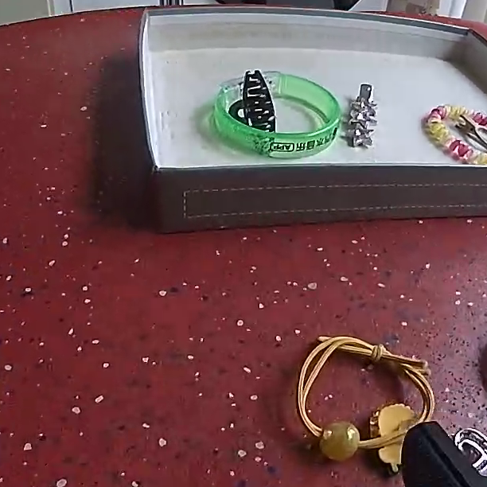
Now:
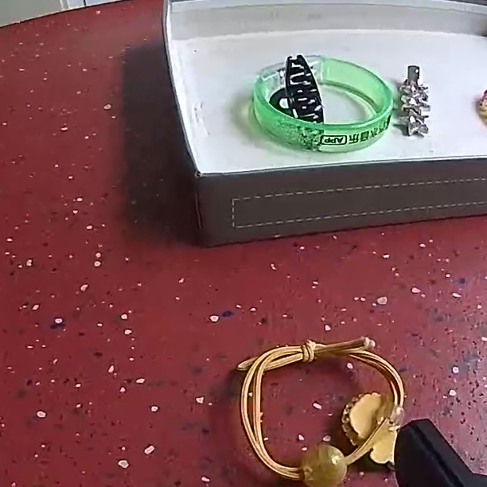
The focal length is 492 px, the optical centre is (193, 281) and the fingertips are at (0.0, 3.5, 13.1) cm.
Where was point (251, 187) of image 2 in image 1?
[200, 182]
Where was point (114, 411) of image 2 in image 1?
[71, 367]
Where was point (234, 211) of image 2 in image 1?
[186, 202]
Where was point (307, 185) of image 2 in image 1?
[250, 183]
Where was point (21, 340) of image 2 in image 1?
out of view
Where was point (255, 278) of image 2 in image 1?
[201, 261]
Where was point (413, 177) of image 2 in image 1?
[346, 180]
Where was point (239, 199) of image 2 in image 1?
[190, 192]
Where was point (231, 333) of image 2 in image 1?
[176, 306]
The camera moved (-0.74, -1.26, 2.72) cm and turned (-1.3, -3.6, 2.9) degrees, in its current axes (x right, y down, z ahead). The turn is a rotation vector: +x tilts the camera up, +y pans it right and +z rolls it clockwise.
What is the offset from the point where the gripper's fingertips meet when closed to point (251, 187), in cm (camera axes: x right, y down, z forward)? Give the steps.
Same point in image 1: (200, 182)
Lens distortion: small
Corrected for the turn = (200, 182) rotated by (1.3, 3.6, -2.9) degrees = (226, 169)
Shift in x = 226 − 251 = -25 px
Pixels from centre = 226 − 193 = 33 px
Depth = (focal length × move right − pixels from centre × move ahead) ÷ shift = (492 × (-0.74) − 33 × 2.72) ÷ (-25) = (-364.08 − 89.76) ÷ (-25) = -453.84 ÷ (-25) = 18.2 cm
Right of the camera = (x − centre x) × depth ÷ focal length = (251 − 193) × 18.2 ÷ 492 = 2.1 cm
Down from the camera = (y − centre y) × depth ÷ focal length = (187 − 281) × 18.2 ÷ 492 = -3.5 cm
From the fingertips = (right, down, depth) − fingertips = (2.1, -3.5, 18.2) − (0.0, 3.5, 13.1) = (2.1, -7.0, 5.1) cm
If I closed now, would that point be between the fingertips? no
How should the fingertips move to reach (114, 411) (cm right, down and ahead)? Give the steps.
Same point in image 1: (71, 367)
Lens distortion: small
Corrected for the turn = (71, 367) rotated by (1.3, 3.6, -2.9) degrees = (108, 360)
Shift in y = 360 − 411 = -51 px
Pixels from centre = 360 − 281 = 79 px
Depth = (focal length × move down − pixels from centre × move ahead) ÷ shift = (492 × (-1.26) − 79 × 2.72) ÷ (-51) = (-619.92 − 214.88) ÷ (-51) = -834.8 ÷ (-51) = 16.4 cm
Right of the camera ≈ -2.7 cm
Down from the camera ≈ 4.5 cm
From the fingertips = (right, down, depth) − fingertips = (-2.7, 4.5, 16.4) − (0.0, 3.5, 13.1) = (-2.7, 1.0, 3.3) cm
If I closed now, would that point be between the fingertips? no
